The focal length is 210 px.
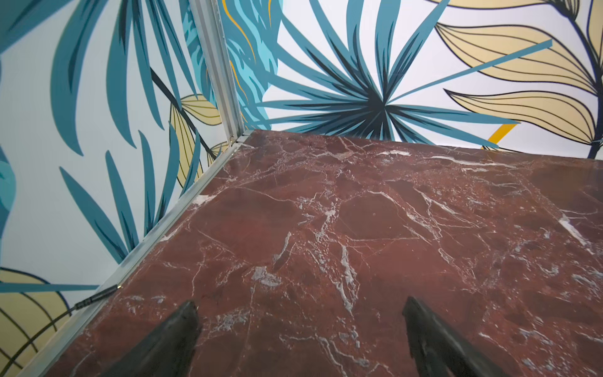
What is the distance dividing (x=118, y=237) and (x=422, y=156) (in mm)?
463

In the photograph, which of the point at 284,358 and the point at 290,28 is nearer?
the point at 284,358

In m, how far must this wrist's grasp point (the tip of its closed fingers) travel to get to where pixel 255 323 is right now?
0.114

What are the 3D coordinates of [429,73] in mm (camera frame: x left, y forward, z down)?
(-213, 346, -177)

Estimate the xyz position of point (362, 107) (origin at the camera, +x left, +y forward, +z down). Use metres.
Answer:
(-0.120, 0.401, -0.142)

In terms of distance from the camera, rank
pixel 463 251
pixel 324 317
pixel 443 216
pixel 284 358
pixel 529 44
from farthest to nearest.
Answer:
pixel 529 44
pixel 443 216
pixel 463 251
pixel 324 317
pixel 284 358

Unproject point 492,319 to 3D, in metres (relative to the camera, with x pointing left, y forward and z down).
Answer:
(-0.164, 0.179, 0.105)

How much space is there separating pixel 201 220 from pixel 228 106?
0.255m

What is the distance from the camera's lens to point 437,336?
7.2cm

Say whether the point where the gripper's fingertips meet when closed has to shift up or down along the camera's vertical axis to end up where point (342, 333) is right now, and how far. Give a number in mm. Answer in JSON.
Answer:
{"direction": "down", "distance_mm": 64}

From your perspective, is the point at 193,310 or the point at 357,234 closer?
the point at 193,310

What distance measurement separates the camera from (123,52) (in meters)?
0.258

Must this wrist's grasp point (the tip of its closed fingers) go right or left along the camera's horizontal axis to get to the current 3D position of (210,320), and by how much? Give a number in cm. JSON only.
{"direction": "left", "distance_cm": 7.9}

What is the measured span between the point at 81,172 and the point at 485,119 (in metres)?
0.584

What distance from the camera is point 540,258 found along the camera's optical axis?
0.714ft

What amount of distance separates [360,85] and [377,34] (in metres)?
0.074

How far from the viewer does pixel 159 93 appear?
0.310 m

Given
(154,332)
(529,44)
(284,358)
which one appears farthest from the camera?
(529,44)

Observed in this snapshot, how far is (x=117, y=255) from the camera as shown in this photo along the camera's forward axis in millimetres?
275

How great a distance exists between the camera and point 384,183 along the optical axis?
0.311 meters

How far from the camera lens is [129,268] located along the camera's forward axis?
239 mm

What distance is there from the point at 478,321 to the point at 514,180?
0.767 feet

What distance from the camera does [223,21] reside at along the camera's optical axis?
1.226ft

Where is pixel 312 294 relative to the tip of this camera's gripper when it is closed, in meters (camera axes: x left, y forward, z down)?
(-0.012, 0.105, 0.045)

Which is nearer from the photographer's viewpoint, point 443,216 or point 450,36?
point 443,216

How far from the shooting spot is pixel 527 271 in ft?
0.681

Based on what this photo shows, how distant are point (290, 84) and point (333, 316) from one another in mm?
371
